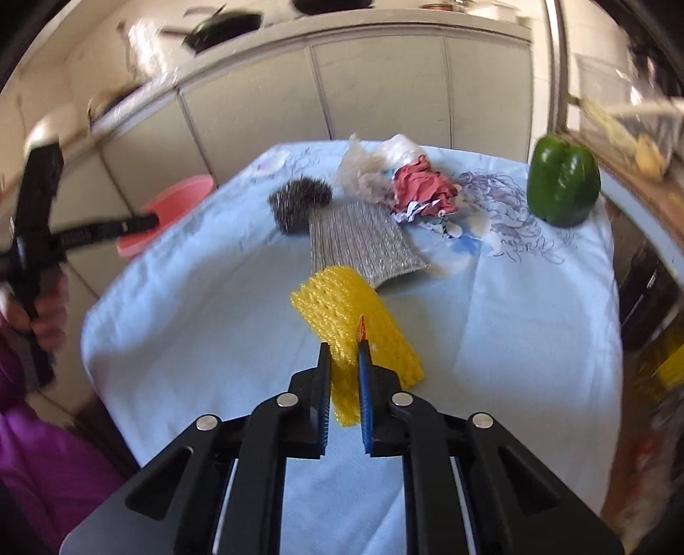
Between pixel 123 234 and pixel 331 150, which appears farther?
pixel 331 150

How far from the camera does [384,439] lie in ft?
0.22

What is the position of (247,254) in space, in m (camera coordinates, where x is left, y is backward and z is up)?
(0.095, -0.250, 0.027)

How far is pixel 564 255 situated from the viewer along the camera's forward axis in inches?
6.48

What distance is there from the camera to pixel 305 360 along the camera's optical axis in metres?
0.16

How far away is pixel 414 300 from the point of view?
174 millimetres

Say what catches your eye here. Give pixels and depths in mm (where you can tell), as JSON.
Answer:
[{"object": "steel scrubber", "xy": [299, 203], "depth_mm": 238}, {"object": "yellow foam net", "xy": [342, 299]}]

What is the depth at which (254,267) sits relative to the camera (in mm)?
234

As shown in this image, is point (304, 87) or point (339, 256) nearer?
point (339, 256)

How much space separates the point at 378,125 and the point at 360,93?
4.61 inches

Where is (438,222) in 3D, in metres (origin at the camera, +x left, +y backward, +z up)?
(-0.082, -0.211, 0.050)

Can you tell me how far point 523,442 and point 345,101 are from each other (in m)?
0.80

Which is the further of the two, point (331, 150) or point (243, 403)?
point (331, 150)

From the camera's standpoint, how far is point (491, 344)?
139 millimetres

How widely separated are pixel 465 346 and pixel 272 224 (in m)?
0.22

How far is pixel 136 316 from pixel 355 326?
25.7cm

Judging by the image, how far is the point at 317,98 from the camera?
0.61 metres

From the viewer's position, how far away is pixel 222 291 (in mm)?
221
